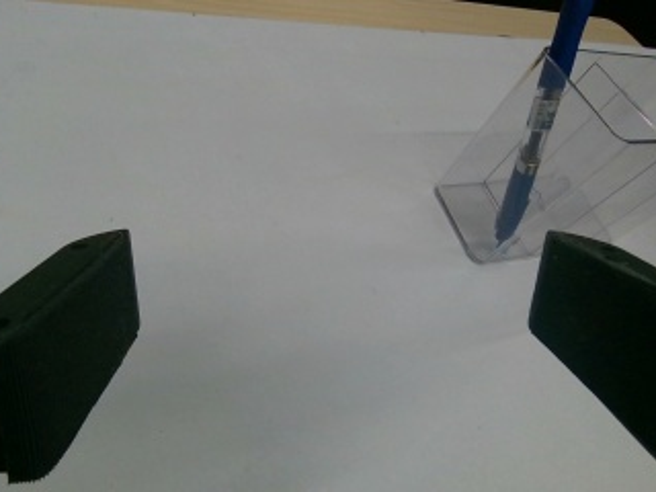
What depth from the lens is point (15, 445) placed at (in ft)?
0.20

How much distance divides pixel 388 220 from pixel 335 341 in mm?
85

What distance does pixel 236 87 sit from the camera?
0.925 ft

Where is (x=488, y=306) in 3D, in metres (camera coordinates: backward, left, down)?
(-0.250, -0.088, 0.033)

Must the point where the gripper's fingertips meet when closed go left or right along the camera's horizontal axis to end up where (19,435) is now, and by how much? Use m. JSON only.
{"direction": "left", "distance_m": 0.047}

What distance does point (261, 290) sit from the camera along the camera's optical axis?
0.692ft

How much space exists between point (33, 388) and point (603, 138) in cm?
21.3

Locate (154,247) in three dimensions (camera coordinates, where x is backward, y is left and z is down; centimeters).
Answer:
(-20.5, 8.1, 0.1)

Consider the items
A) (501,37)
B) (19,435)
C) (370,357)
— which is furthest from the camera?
(501,37)

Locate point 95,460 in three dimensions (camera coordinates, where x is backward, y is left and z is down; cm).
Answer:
(-15.4, 8.3, 7.7)

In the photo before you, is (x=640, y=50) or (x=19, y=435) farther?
(x=640, y=50)

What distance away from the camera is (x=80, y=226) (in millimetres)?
198

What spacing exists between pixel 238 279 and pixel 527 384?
15.5 centimetres

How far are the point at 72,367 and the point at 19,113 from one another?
20.9 centimetres

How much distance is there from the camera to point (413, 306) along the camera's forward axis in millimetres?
233

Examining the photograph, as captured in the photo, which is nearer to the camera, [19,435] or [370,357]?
[19,435]

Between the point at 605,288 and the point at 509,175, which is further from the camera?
the point at 509,175

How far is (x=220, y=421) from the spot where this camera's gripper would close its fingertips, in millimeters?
103

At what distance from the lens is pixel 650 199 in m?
0.25

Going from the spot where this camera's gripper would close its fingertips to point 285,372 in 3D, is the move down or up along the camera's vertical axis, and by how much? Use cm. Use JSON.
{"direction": "down", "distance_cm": 5.3}

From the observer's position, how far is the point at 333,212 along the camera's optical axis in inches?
9.86

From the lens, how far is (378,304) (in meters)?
0.23

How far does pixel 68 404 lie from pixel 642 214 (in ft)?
0.98

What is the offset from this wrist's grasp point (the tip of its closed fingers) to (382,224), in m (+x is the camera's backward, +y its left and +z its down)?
(-0.145, -0.027, -0.014)

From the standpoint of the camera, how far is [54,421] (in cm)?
6.6

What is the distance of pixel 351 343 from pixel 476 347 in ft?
0.23

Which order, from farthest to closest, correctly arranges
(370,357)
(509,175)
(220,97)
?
(220,97), (509,175), (370,357)
